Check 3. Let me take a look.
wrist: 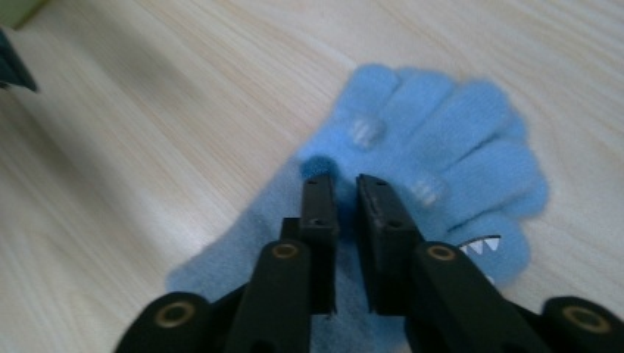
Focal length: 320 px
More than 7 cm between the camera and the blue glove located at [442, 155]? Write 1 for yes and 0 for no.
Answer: 1
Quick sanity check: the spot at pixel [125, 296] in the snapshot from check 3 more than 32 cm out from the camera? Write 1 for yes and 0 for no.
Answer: 0
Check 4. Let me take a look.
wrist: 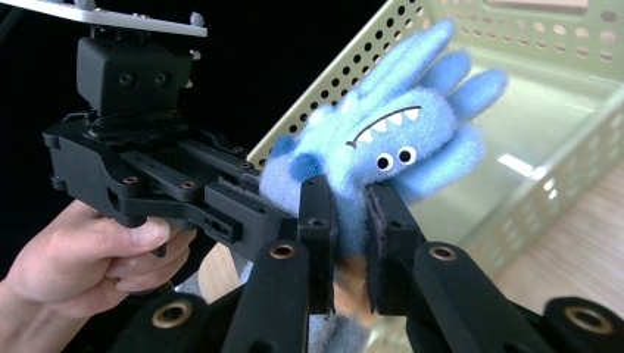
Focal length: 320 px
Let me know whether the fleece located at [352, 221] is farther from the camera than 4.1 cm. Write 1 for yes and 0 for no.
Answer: 1
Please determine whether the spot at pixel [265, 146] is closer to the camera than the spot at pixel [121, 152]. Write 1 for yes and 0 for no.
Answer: 0
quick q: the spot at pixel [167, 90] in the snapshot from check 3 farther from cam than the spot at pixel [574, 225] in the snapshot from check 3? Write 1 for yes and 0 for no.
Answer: 1
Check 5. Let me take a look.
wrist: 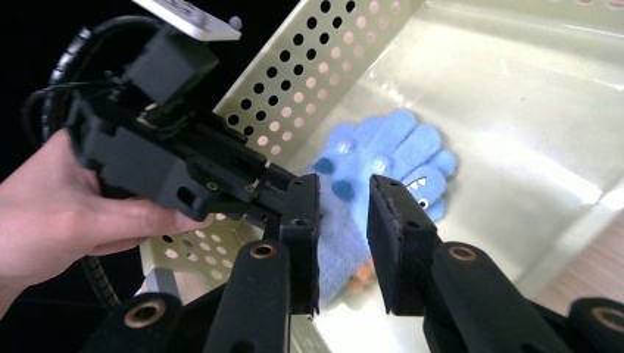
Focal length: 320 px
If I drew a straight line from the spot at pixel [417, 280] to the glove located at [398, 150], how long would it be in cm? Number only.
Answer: 14.0
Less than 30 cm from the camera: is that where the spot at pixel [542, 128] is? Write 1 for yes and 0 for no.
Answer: 1
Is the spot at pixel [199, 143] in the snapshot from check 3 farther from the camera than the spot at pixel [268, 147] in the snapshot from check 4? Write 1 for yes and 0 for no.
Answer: 0
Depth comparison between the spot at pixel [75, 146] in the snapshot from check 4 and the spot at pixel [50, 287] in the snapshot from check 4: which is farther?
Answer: spot at pixel [50, 287] in the snapshot from check 4
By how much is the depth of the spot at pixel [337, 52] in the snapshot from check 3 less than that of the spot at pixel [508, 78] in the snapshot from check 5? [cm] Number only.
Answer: 5.3
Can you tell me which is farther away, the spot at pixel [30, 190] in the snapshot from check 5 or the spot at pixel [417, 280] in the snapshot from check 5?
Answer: spot at pixel [30, 190] in the snapshot from check 5
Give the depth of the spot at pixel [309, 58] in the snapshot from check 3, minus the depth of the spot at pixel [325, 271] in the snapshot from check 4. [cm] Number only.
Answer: 7.9
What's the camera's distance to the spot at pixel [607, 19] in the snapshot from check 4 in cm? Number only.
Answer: 19.4
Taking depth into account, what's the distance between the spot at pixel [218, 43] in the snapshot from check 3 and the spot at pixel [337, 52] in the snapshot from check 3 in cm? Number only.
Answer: 6.0
